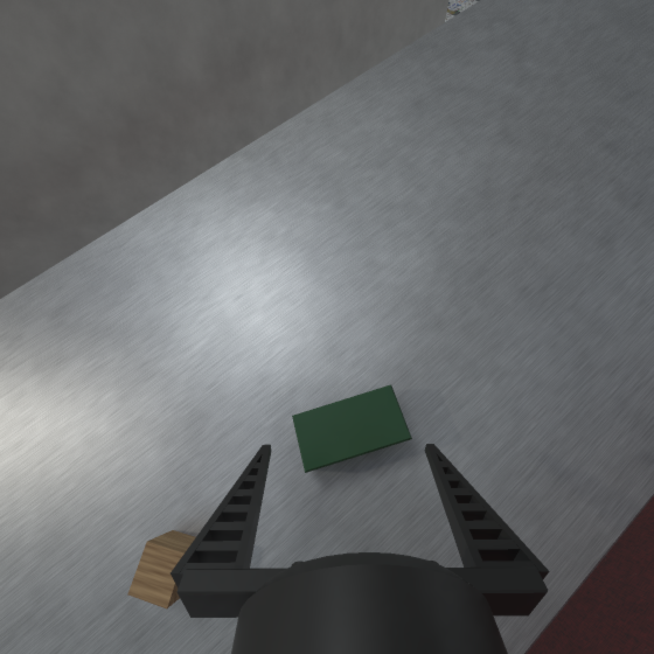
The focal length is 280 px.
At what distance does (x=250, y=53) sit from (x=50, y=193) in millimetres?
361

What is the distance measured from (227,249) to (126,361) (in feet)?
0.48

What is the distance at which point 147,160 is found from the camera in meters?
0.45

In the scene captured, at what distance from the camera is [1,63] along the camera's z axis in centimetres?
30.5

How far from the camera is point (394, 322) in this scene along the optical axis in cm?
25.2

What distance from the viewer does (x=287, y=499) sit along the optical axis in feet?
0.68

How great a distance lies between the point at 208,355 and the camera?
0.853 ft

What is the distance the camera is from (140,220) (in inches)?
13.33

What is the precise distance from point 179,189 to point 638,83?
563mm

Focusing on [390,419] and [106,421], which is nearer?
[390,419]

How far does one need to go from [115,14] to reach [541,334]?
0.57 metres

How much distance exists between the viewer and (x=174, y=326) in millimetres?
276

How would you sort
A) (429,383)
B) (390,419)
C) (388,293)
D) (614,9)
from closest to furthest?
1. (390,419)
2. (429,383)
3. (388,293)
4. (614,9)

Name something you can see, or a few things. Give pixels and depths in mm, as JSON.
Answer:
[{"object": "block", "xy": [349, 428], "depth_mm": 200}, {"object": "cube", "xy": [159, 568], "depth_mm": 177}]

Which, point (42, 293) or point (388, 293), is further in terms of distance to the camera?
point (42, 293)

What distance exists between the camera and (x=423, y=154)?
0.33 meters

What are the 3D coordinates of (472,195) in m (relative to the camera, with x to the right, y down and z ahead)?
(0.153, -0.138, 0.298)

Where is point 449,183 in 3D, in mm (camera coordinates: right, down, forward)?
(132, -155, 308)
